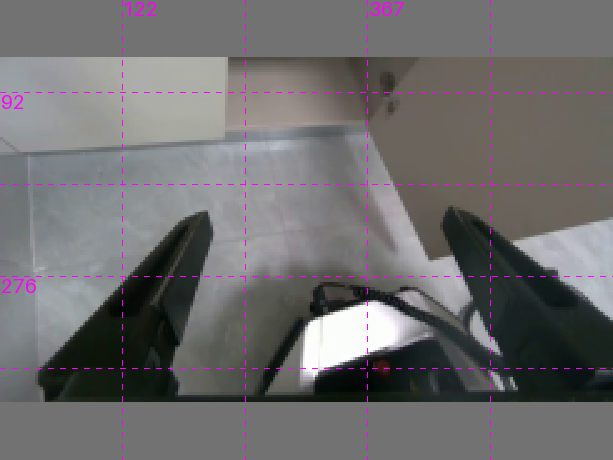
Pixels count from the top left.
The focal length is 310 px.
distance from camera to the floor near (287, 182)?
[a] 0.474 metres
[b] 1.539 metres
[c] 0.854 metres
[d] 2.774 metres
c
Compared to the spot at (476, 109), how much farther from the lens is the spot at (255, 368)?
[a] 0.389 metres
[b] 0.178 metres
b
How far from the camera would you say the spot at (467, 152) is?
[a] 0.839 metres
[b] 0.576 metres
b
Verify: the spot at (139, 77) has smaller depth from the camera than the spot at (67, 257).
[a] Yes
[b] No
a
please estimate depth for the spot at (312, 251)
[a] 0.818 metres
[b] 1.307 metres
a
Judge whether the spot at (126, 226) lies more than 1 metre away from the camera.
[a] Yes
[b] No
b
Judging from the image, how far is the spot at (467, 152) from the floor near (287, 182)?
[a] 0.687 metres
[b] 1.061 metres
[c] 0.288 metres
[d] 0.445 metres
d
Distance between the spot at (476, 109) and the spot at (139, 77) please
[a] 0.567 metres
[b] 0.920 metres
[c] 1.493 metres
a
